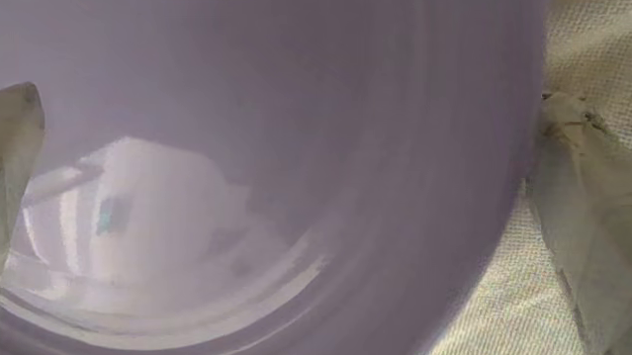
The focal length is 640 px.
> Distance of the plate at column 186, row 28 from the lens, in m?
approx. 0.136 m
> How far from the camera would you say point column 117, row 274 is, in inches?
approx. 6.1 in
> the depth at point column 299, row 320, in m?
approx. 0.135 m
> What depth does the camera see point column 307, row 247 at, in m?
approx. 0.137 m
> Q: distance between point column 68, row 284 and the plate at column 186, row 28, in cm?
approx. 7.3 cm
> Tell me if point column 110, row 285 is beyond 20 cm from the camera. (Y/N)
N
